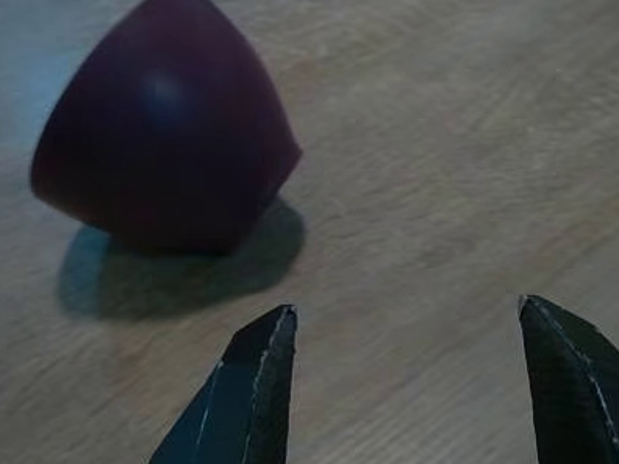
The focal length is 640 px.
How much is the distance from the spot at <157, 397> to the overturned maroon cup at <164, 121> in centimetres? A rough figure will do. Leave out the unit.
8
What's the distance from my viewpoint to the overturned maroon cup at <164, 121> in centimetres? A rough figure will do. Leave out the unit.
19
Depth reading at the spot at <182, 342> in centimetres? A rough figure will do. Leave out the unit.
21
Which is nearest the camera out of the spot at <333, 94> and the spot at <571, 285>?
spot at <571, 285>
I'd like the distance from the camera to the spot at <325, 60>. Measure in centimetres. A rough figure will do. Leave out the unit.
33
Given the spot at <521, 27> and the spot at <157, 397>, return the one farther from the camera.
spot at <521, 27>
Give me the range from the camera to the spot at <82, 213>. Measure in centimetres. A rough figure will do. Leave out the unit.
21
